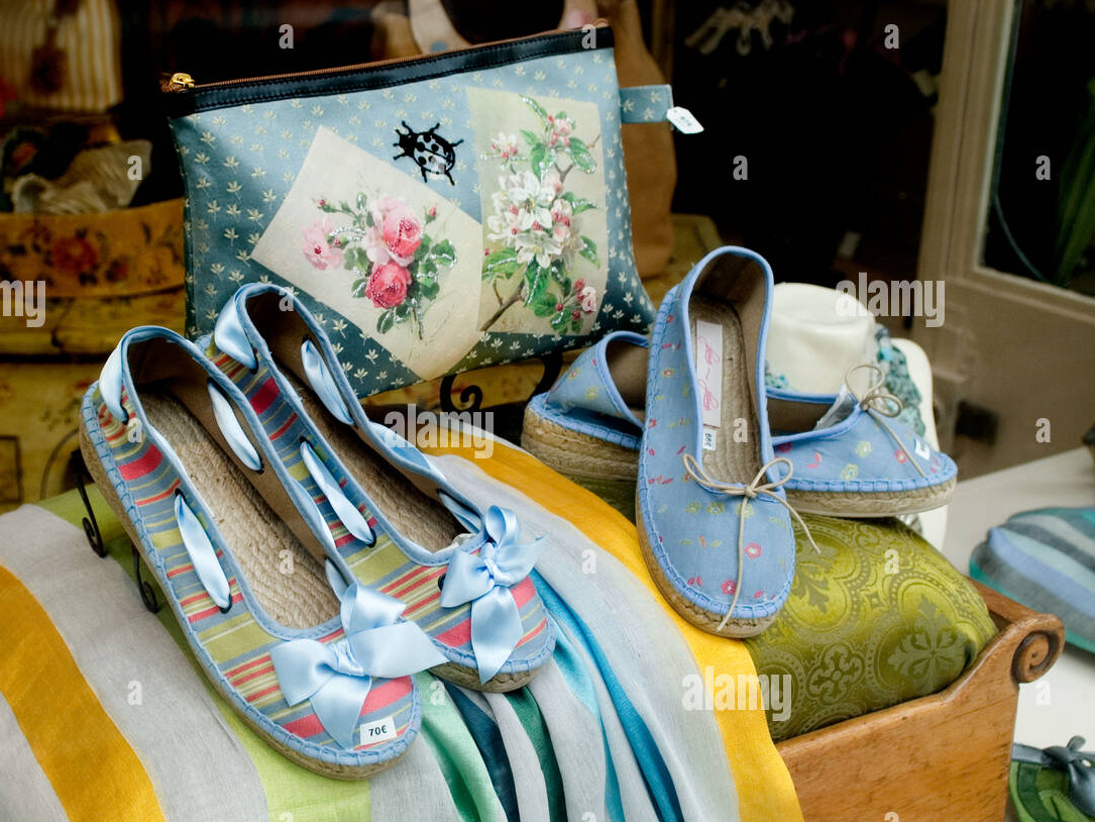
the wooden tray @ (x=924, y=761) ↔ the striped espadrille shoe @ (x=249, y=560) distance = 374 millimetres
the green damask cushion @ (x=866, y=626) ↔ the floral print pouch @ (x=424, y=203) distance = 331 millimetres
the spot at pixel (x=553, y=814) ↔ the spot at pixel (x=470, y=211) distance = 345 millimetres
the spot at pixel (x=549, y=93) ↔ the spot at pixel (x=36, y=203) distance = 474 millimetres
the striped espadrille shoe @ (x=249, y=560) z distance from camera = 950 millimetres
